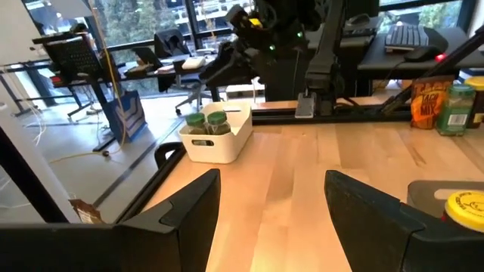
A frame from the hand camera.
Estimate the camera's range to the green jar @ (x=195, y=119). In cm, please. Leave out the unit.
56.2

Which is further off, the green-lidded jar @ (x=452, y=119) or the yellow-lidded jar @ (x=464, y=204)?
green-lidded jar

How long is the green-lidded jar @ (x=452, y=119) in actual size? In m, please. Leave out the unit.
0.111

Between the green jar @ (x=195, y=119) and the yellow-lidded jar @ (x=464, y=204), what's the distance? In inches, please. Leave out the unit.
18.7

